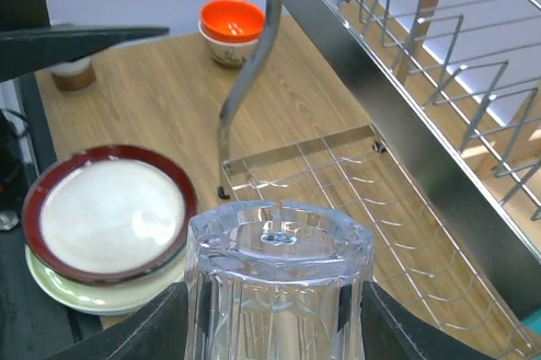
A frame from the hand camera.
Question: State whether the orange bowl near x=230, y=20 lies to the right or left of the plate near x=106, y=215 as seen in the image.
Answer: right

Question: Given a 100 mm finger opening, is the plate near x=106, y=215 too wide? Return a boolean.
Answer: True

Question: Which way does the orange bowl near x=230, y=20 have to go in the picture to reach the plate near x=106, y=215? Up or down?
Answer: down

